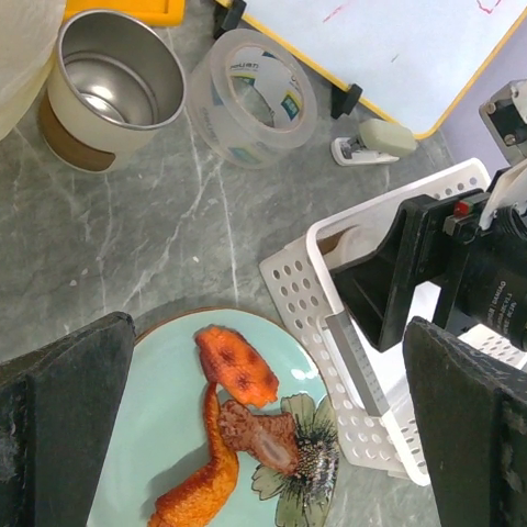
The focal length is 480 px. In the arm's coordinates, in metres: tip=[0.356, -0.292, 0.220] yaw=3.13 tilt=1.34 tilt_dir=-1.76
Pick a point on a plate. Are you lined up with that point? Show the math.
Plate: at (158, 450)
Going straight down, the gripper lands at: (83, 391)
Offset right in the image ≈ 0.055 m
Offset up in the image ≈ -0.033 m
Image right, in the arm's axes = (cos(yaw), sin(yaw)) = (cos(3.13), sin(3.13)) = (-1.000, 0.012)
Image up, in the arm's axes = (-sin(yaw), cos(yaw)) = (-0.012, -1.000)
Move = offset right × image right + offset up × image up = 0.055 × (-1.000, 0.012) + (-0.033) × (-0.012, -1.000) = (-0.055, 0.034) m
Target = tip + move = (0.356, -0.292) + (-0.055, 0.034) = (0.301, -0.258) m
Distance to move = √((-0.055)² + 0.034²) = 0.065 m
Lined up (within 0.02 m)? 0.065 ≥ 0.02, so no
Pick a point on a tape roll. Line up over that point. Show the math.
Tape roll: at (233, 101)
Going straight down, the gripper lands at: (83, 391)
Offset right in the image ≈ 0.061 m
Offset up in the image ≈ 0.225 m
Image right, in the arm's axes = (cos(yaw), sin(yaw)) = (cos(3.13), sin(3.13)) = (-1.000, 0.012)
Image up, in the arm's axes = (-sin(yaw), cos(yaw)) = (-0.012, -1.000)
Move = offset right × image right + offset up × image up = 0.061 × (-1.000, 0.012) + 0.225 × (-0.012, -1.000) = (-0.064, -0.224) m
Target = tip + move = (0.356, -0.292) + (-0.064, -0.224) = (0.292, -0.516) m
Distance to move = √((-0.064)² + (-0.224)²) = 0.233 m
Lined up to begin with (within 0.02 m)? 0.233 ≥ 0.02, so no
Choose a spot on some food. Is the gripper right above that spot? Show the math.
Food: at (236, 368)
Going straight down, the gripper lands at: (83, 391)
Offset right in the image ≈ 0.095 m
Offset up in the image ≈ 0.023 m
Image right, in the arm's axes = (cos(yaw), sin(yaw)) = (cos(3.13), sin(3.13)) = (-1.000, 0.012)
Image up, in the arm's axes = (-sin(yaw), cos(yaw)) = (-0.012, -1.000)
Move = offset right × image right + offset up × image up = 0.095 × (-1.000, 0.012) + 0.023 × (-0.012, -1.000) = (-0.095, -0.022) m
Target = tip + move = (0.356, -0.292) + (-0.095, -0.022) = (0.261, -0.314) m
Distance to move = √((-0.095)² + (-0.022)²) = 0.098 m
Lined up (within 0.02 m)? 0.098 ≥ 0.02, so no
